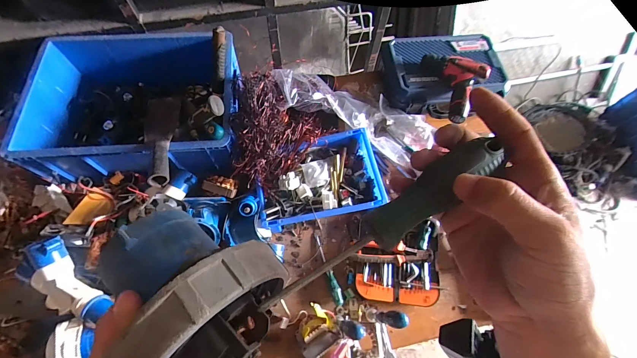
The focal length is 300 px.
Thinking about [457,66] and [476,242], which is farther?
[457,66]

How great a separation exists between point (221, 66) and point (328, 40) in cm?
73.9

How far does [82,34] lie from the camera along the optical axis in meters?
0.801

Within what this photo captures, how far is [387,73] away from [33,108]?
944 mm

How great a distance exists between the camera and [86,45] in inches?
31.50

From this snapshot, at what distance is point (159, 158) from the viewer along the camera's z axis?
596 mm

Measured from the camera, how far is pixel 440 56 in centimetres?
87.0

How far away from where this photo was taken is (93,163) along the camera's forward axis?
0.705 m

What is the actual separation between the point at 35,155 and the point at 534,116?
2.442 metres

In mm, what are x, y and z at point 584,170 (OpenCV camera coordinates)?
(1497, -48, 1673)

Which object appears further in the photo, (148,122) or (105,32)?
(105,32)

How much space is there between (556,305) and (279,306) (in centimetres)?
62.3

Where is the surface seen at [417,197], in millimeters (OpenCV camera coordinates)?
(66, 12, 199)

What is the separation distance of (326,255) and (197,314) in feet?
2.093

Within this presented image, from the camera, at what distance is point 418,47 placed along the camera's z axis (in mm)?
915

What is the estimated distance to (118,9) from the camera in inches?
30.03

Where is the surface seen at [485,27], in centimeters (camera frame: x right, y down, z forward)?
(89.2, -80.8, 159.2)

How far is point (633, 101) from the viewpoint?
1.720 meters

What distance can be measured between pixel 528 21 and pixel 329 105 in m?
1.467

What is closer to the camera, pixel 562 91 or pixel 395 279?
pixel 395 279

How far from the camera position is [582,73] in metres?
1.830

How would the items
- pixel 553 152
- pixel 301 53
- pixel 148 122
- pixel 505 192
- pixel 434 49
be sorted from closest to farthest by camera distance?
pixel 505 192, pixel 148 122, pixel 434 49, pixel 301 53, pixel 553 152

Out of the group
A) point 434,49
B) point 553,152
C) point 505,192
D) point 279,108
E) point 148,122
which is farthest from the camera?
point 553,152
